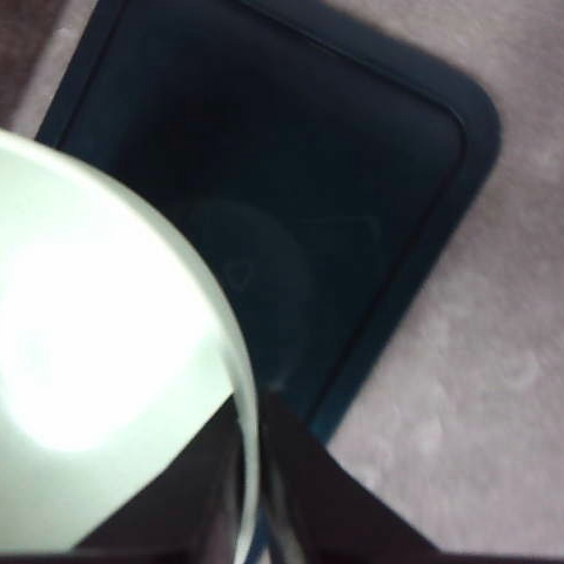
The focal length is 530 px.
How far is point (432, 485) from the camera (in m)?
0.204
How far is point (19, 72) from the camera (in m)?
0.212
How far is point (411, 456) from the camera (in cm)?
20.4
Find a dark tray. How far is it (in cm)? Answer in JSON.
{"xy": [315, 152], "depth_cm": 19.6}
